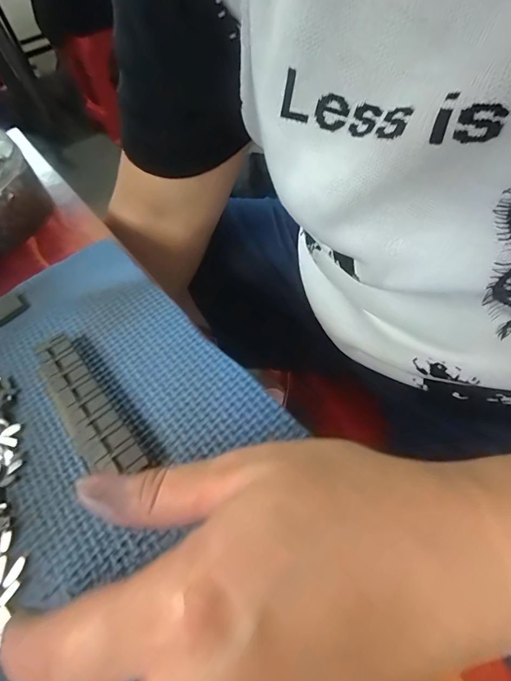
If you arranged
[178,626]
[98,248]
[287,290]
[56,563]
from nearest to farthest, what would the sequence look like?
[178,626], [56,563], [98,248], [287,290]

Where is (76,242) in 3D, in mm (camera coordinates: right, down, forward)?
(-142, -78, 279)

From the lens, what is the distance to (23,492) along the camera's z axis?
0.161 m

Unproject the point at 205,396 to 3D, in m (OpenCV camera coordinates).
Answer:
(-0.025, 0.028, 0.174)

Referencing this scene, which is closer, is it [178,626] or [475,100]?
[178,626]

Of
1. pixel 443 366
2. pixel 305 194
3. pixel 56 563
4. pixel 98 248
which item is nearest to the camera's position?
pixel 56 563

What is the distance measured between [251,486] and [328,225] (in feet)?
0.447

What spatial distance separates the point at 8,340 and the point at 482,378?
29.1cm

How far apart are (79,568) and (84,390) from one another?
0.076 meters

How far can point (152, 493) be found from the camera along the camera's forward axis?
0.116 meters

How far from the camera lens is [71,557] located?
14.3 centimetres

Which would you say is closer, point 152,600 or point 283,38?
point 152,600

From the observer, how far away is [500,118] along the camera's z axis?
4.62 inches

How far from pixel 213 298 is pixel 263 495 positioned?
15.47 inches

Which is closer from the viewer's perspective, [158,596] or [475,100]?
[158,596]

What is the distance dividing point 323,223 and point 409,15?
0.270 ft

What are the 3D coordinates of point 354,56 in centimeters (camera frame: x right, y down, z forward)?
(4.1, -11.6, 14.4)

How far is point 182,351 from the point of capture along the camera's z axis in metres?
0.193

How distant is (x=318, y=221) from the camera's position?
0.610 feet

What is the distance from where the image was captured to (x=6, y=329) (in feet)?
0.722

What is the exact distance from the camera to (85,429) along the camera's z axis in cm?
16.2

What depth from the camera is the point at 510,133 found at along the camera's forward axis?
120 millimetres

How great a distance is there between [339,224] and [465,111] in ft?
0.224
